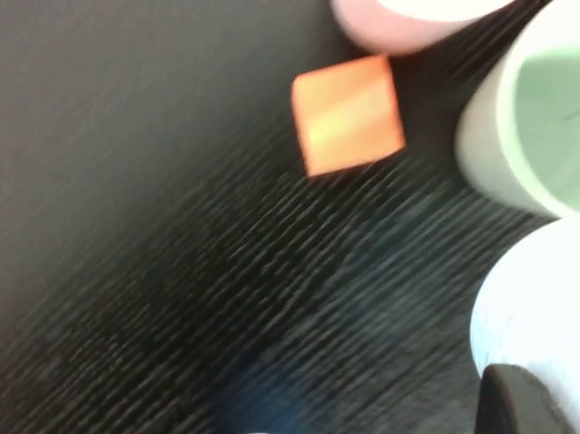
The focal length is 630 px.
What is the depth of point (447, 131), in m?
0.30
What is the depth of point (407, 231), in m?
0.30
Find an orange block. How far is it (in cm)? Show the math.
Position in the image: (348, 127)
Edge pixels: (335, 65), (360, 165)
Size in the image = sqrt((360 - 335)^2 + (165 - 65)^2) = 103 px
True size: about 4.5 cm
Distance = focal length * true size / size in the image = 630 * 4.5 / 103 = 27.5 cm
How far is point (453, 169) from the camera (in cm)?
30.3
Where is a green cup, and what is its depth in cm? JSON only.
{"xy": [562, 135], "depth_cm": 29.7}
